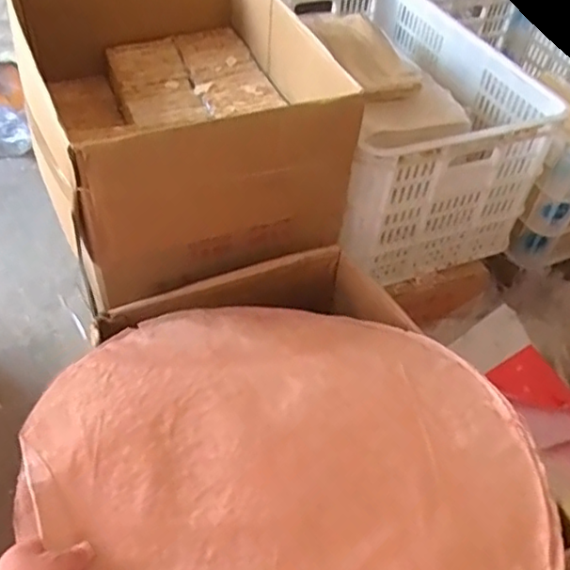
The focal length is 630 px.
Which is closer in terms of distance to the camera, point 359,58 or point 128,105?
point 128,105

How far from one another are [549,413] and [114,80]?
1031 millimetres

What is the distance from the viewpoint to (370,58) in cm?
135.8

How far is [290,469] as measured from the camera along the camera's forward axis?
64.8 centimetres

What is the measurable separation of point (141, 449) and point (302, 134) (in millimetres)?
473

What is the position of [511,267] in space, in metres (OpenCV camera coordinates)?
(0.491, -0.038, 1.377)

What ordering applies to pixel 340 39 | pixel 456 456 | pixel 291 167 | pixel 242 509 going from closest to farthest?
pixel 242 509
pixel 456 456
pixel 291 167
pixel 340 39

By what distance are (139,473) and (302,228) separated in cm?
50.6

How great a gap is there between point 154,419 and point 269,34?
765 millimetres

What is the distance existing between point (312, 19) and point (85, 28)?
1.641ft

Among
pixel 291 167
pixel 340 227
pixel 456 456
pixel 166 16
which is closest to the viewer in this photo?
pixel 456 456

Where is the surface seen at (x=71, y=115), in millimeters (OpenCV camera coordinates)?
(-376, -299, 1103)

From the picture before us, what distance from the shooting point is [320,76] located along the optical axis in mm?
1067

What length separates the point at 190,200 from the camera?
0.88m

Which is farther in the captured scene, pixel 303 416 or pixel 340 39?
pixel 340 39

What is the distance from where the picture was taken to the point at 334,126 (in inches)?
34.98

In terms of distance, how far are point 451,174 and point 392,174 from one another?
5.21 inches

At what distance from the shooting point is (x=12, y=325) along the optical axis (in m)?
1.56

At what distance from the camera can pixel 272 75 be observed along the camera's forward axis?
1186 mm

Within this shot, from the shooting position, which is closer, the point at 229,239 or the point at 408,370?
the point at 408,370

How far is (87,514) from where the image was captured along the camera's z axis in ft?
1.98

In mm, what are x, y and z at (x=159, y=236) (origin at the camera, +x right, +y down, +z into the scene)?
(-183, -71, 915)

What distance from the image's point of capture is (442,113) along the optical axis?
3.997ft
